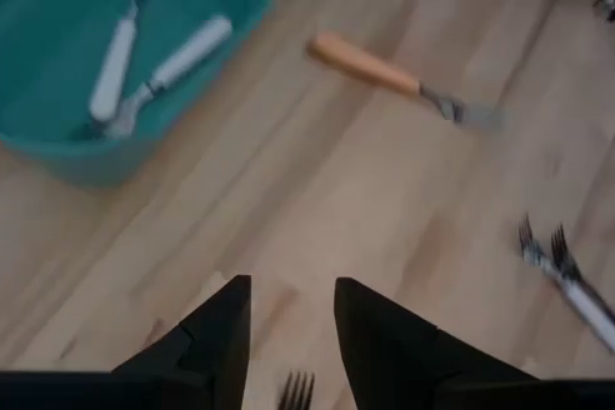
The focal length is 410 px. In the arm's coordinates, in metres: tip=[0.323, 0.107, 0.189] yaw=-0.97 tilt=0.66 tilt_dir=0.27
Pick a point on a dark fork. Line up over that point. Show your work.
Dark fork: pixel (295, 398)
Going straight down, the gripper lands at: (213, 325)
Offset right in the image ≈ 0.063 m
Offset up in the image ≈ -0.053 m
Image right, in the arm's axes = (cos(yaw), sin(yaw)) = (cos(-0.97), sin(-0.97)) = (0.565, -0.825)
Image up, in the arm's axes = (-sin(yaw), cos(yaw)) = (0.825, 0.565)
Move = offset right * image right + offset up * image up = 0.063 * (0.565, -0.825) + (-0.053) * (0.825, 0.565) = (-0.008, -0.082) m
Goal = tip + move = (0.323, 0.107) + (-0.008, -0.082) = (0.315, 0.025) m
Distance to move = sqrt((-0.008)^2 + (-0.082)^2) = 0.082 m
Lined up before moving (within 0.02 m)? 0.082 >= 0.02, so no
